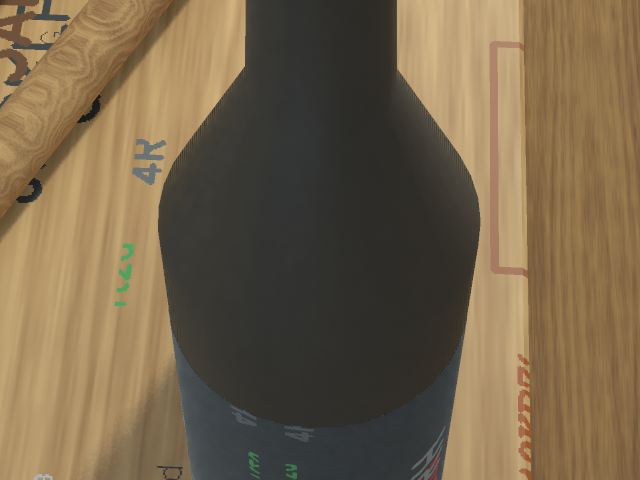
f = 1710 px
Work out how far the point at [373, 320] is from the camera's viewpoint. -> ~14.9 in
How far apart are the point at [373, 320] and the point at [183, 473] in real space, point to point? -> ~8.2 in
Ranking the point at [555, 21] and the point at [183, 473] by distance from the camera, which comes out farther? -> the point at [555, 21]
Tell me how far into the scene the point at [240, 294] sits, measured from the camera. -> ~14.9 in
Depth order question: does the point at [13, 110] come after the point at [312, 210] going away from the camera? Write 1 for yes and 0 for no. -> 1
